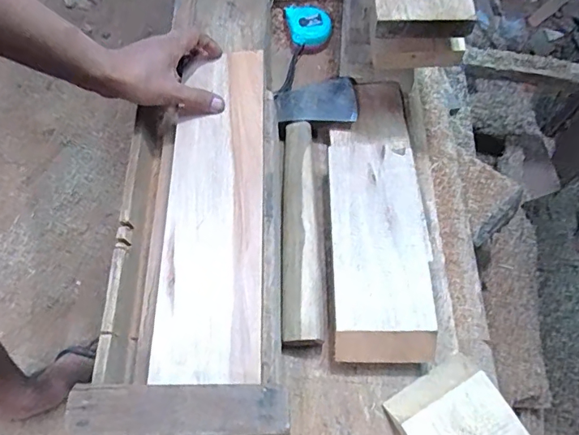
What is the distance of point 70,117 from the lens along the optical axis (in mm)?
1454

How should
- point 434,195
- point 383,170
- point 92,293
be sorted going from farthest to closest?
point 92,293 → point 434,195 → point 383,170

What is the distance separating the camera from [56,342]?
1.15m

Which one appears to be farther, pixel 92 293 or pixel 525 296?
pixel 92 293

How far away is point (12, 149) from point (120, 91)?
107.5cm

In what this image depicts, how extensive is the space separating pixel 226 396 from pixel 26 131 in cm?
130.5

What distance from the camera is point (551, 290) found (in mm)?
1467

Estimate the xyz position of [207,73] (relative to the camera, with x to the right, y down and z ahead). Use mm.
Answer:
(-104, -182, 613)

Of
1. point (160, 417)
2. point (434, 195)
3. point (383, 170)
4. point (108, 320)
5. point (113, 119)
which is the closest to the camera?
point (160, 417)

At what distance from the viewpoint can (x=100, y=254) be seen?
1280 millimetres

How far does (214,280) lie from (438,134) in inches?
15.96

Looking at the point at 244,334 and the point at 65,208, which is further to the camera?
the point at 65,208

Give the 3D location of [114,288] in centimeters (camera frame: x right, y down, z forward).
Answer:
(-17.5, 7.1, 48.6)

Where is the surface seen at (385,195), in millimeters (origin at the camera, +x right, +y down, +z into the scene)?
(115, -26, 578)

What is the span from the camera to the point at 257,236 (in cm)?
50.2

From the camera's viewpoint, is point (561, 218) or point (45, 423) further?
point (561, 218)

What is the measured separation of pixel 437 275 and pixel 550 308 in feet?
3.52

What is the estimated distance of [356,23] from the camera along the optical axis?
0.65 m

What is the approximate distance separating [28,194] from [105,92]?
37.83 inches

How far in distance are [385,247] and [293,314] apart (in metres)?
0.13

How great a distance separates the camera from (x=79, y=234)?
1.30 m

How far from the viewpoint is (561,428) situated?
1.33 metres

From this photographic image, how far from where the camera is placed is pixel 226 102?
0.59 m
